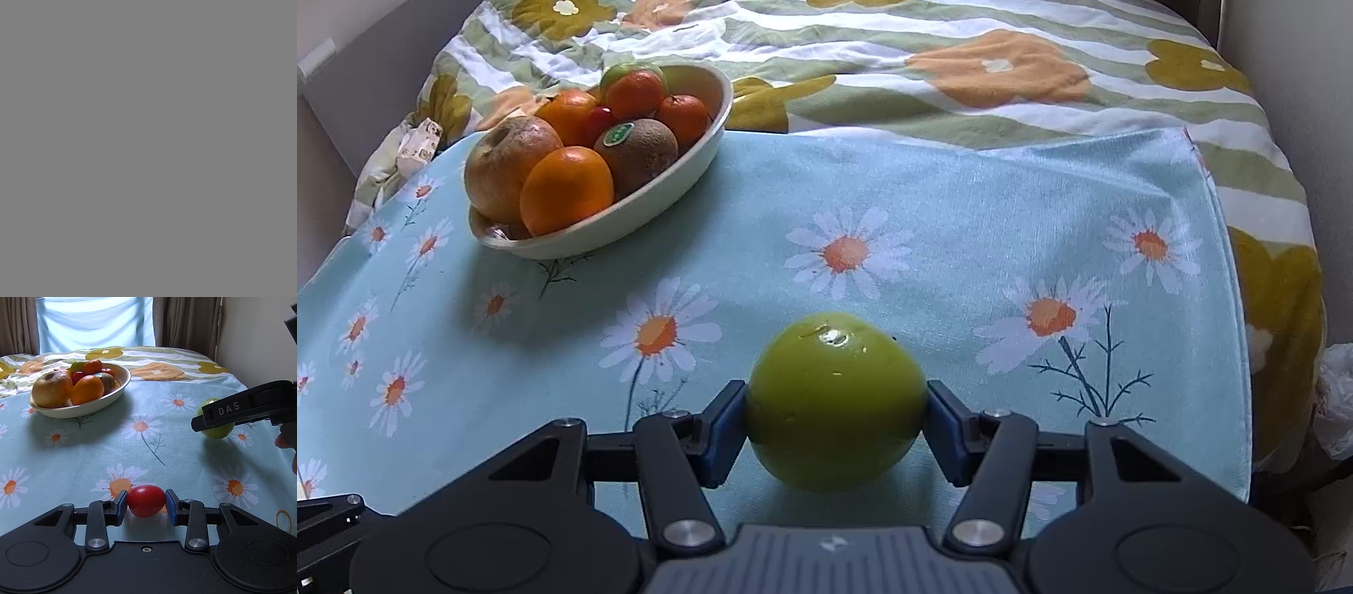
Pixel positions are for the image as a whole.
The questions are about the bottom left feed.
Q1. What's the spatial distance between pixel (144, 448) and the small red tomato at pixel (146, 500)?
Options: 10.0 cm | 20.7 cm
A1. 10.0 cm

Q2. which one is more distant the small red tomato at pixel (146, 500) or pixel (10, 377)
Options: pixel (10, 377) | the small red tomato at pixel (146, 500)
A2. pixel (10, 377)

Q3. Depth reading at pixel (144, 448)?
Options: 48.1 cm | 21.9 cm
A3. 21.9 cm

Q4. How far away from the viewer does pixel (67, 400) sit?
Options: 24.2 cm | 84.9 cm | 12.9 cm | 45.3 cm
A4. 24.2 cm

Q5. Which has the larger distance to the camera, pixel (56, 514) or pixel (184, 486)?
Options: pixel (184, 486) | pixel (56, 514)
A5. pixel (184, 486)

